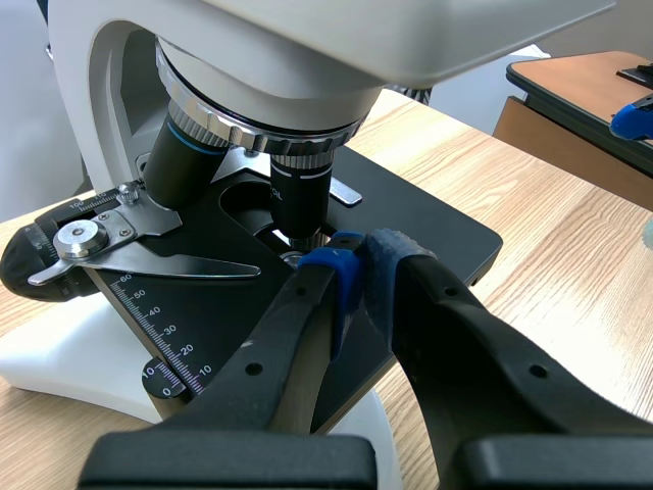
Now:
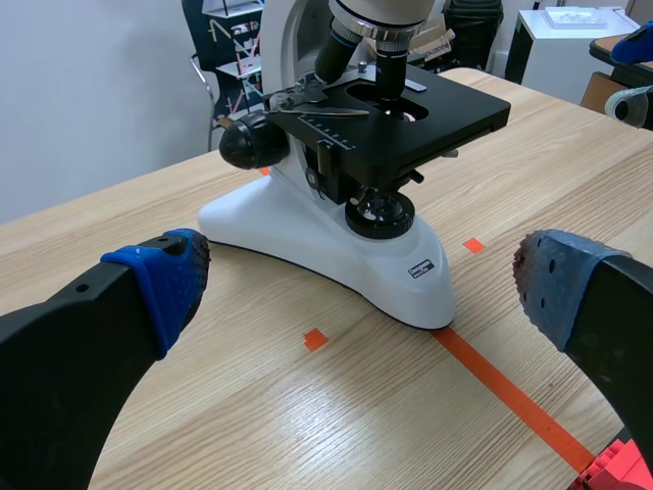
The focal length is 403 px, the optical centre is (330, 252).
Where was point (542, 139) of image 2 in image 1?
[477, 189]
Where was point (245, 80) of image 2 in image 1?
hidden
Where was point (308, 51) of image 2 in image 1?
[152, 115]
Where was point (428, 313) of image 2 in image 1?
out of view
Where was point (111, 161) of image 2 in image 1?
out of view
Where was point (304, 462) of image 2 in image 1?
out of view
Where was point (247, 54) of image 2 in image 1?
hidden
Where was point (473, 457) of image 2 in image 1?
out of view
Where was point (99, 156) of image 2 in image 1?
out of view
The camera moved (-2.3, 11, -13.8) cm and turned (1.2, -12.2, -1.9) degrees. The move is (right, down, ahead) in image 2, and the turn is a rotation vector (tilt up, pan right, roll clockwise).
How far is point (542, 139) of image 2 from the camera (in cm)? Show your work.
Match in image 1: (477, 189)
Lens distortion: small
Corrected for the turn = (477, 189) rotated by (-1.2, 12.2, 1.9) degrees = (586, 198)
Disparity in y = 198 - 139 = 59 px
Pixels from centre = 198 - 252 = -54 px
Depth = (focal length * move down - pixels from centre * move ahead) / disparity = (403 * 11 - (-54) * (-13.8)) / 59 = (4433 - 745.2) / 59 = 3687.8 / 59 = 62.5 cm
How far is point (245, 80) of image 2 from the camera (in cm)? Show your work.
Match in image 1: hidden, so can't triangulate
Depth: about 119.1 cm
